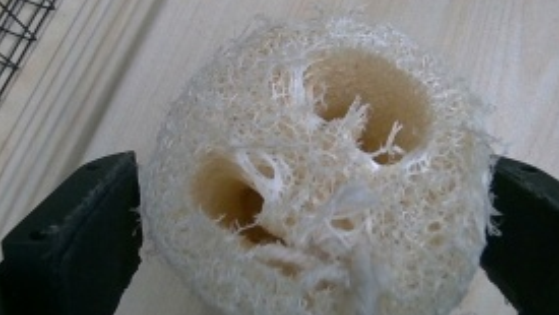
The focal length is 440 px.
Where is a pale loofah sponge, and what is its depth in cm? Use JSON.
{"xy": [316, 206], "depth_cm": 7.3}
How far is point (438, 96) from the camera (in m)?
0.078
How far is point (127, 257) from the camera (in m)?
0.088
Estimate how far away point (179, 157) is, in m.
0.079
